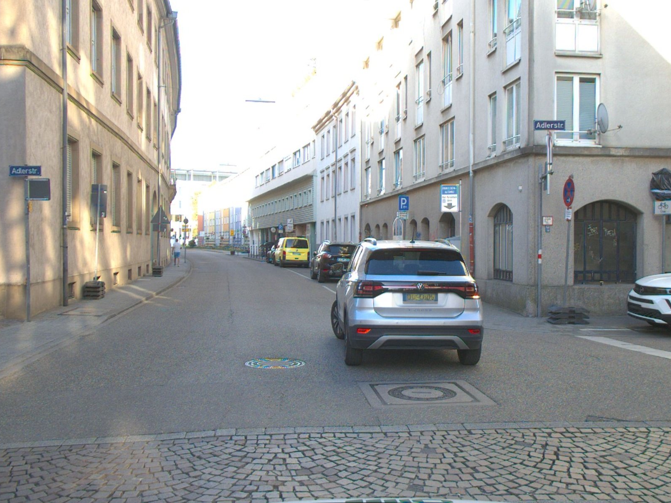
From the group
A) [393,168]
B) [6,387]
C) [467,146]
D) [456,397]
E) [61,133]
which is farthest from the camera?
[393,168]

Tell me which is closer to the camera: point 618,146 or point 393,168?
point 618,146

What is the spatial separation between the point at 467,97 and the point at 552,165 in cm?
630

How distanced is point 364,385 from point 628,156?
10693mm

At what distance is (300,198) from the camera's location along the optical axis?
5687cm

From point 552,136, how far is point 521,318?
377 centimetres

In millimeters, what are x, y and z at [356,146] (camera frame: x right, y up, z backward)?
(1172, 5635, -38096)

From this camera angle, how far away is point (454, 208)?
757 inches

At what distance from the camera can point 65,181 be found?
16.5 meters

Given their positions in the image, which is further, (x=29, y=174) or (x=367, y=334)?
(x=29, y=174)

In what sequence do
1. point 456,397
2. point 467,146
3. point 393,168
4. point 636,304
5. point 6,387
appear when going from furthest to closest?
point 393,168, point 467,146, point 636,304, point 6,387, point 456,397

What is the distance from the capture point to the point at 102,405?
6750 millimetres

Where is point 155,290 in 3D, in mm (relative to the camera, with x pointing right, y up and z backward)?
(-6006, -1228, -22870)

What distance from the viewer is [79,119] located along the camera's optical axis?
18169 millimetres

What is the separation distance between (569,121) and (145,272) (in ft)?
68.4

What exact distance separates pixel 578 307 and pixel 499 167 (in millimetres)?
4433

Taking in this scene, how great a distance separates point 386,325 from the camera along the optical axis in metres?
7.90

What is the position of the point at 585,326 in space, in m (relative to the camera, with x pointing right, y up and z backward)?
(5.10, -1.46, -13.65)

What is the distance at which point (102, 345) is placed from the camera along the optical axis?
1085 centimetres

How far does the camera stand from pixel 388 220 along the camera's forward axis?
3007 centimetres

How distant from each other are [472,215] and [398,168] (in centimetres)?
1012

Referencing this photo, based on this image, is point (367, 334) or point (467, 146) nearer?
point (367, 334)

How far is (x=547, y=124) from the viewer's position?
1362cm
